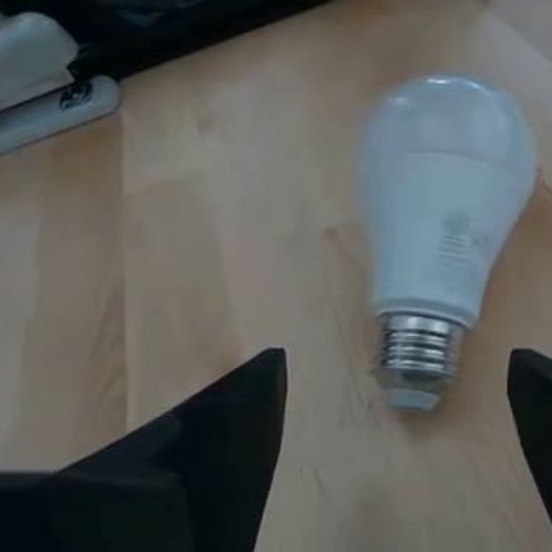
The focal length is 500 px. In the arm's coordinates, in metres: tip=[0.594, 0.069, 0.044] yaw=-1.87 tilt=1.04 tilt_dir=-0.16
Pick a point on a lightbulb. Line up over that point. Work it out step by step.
Lightbulb: at (443, 230)
Going straight down, the gripper lands at: (423, 435)
Offset right in the picture ≈ 0.014 m
Offset up in the picture ≈ 0.046 m
Picture right, in the arm's axes = (cos(yaw), sin(yaw)) = (cos(-1.87), sin(-1.87)) = (-0.295, -0.956)
Picture up, in the arm's axes = (-sin(yaw), cos(yaw)) = (0.956, -0.295)
Move = offset right * picture right + offset up * picture up = 0.014 * (-0.295, -0.956) + 0.046 * (0.956, -0.295) = (0.040, -0.027) m
Target = tip + move = (0.594, 0.069) + (0.040, -0.027) = (0.634, 0.042) m
Distance to move = sqrt(0.040^2 + (-0.027)^2) = 0.048 m
Lined up already (within 0.02 m)? 0.048 >= 0.02, so no
